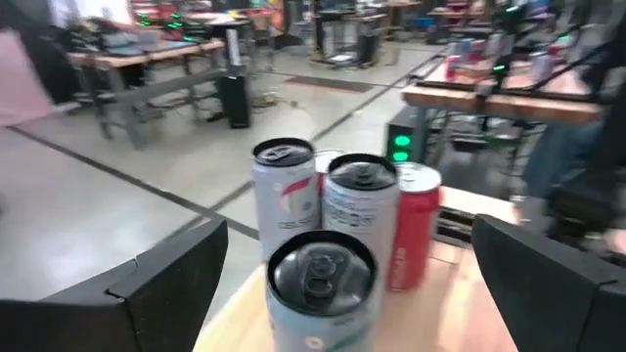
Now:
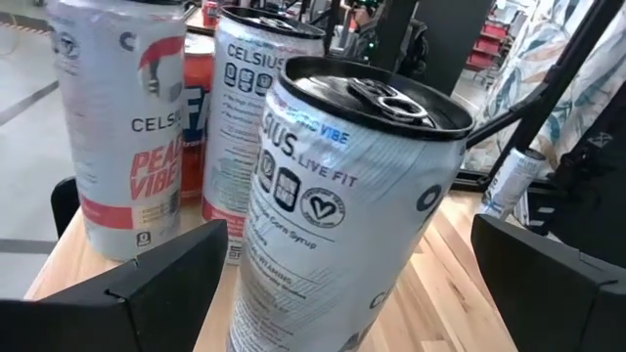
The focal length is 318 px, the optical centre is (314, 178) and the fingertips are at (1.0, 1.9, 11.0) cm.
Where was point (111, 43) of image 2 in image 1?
[269, 188]
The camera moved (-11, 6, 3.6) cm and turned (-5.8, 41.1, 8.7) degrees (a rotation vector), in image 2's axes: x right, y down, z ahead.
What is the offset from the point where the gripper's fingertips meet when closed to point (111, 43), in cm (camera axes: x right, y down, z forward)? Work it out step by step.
Match in image 1: (269, 188)
Lens distortion: small
With the camera's turn undone = (269, 188) rotated by (5.8, -41.1, -8.7) degrees = (-52, 185)
Shift in x = -52 - 111 = -163 px
Pixels from centre = -52 - 314 = -366 px
Depth = (focal length * move right - pixels from centre * move ahead) / shift = (318 * (-11) - (-366) * 3.6) / (-163) = (-3498 - (-1317.6)) / (-163) = -2180.4 / (-163) = 13.4 cm
Right of the camera ≈ -8.7 cm
Down from the camera ≈ -5.8 cm
From the fingertips = (right, down, depth) - fingertips = (-8.7, -5.8, 13.4) - (1.0, 1.9, 11.0) = (-9.7, -7.7, 2.4) cm
Would closing now pinch that exact spot? no
